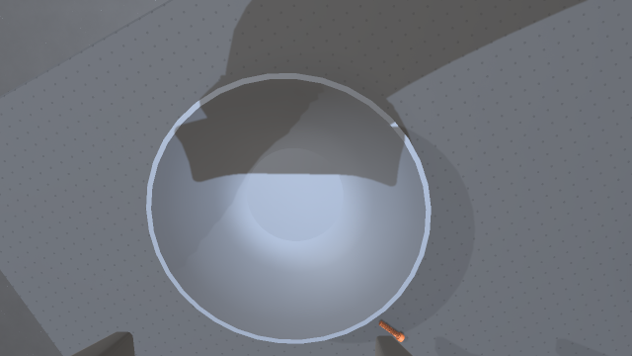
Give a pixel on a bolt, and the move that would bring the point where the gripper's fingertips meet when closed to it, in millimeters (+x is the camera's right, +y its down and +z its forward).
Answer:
[392, 331], offset (78, 70, 186)

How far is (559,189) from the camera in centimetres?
27.0

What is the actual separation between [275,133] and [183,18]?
0.314 ft

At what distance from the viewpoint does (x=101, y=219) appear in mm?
290

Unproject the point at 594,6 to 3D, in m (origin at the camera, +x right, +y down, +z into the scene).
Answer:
(0.175, -0.108, 0.241)

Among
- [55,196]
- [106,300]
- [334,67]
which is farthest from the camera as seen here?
[106,300]

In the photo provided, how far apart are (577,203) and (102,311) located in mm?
371

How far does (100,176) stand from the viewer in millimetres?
282

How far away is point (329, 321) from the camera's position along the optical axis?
252 millimetres

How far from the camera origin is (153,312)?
12.14 inches

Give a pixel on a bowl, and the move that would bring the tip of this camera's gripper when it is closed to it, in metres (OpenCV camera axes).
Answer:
(288, 208), offset (-0.001, -0.028, 0.165)

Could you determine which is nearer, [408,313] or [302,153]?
[302,153]

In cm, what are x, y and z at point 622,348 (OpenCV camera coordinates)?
(23.9, 13.3, 29.9)

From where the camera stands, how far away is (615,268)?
283 millimetres

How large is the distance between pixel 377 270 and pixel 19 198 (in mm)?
270

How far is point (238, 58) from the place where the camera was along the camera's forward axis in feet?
0.844

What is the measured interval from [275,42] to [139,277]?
0.207 metres

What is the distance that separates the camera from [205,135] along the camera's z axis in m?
0.240

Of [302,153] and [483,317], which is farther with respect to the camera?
[483,317]
